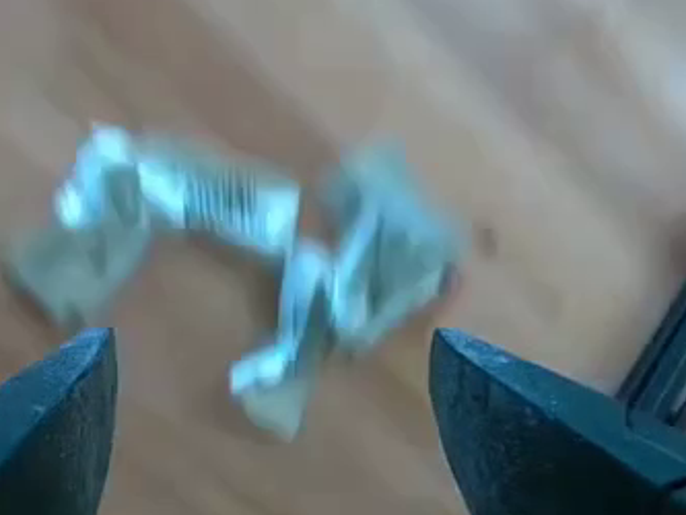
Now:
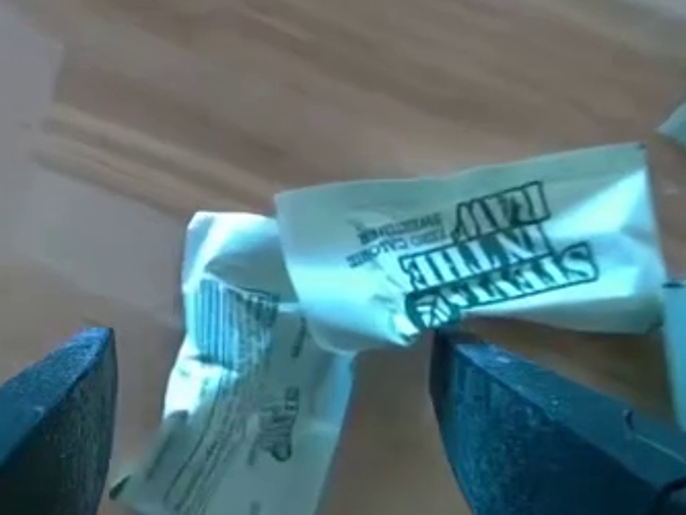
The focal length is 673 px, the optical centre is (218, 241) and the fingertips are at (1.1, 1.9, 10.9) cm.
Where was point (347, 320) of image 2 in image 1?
[159, 207]
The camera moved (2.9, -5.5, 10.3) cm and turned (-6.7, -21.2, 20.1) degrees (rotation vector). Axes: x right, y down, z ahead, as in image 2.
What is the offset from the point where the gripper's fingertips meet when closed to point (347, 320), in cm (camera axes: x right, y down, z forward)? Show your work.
In image 1: (159, 207)
Lens distortion: small
With the camera's turn undone = (159, 207) rotated by (6.7, 21.2, -20.1) degrees = (386, 104)
Shift in y = 104 − 320 = -216 px
Pixels from centre = 104 − 241 = -137 px
Depth = (focal length × move down − pixels from centre × move ahead) ÷ shift = (673 × (-5.5) − (-137) × 10.3) ÷ (-216) = (-3701.5 − (-1411.1)) ÷ (-216) = -2290.4 ÷ (-216) = 10.6 cm
Right of the camera = (x − centre x) × depth ÷ focal length = (347 − 218) × 10.6 ÷ 673 = 2.0 cm
Down from the camera = (y − centre y) × depth ÷ focal length = (320 − 241) × 10.6 ÷ 673 = 1.2 cm
From the fingertips = (right, down, depth) − fingertips = (2.0, 1.2, 10.6) − (1.1, 1.9, 10.9) = (0.9, -0.7, -0.3) cm
Between the fingers? yes
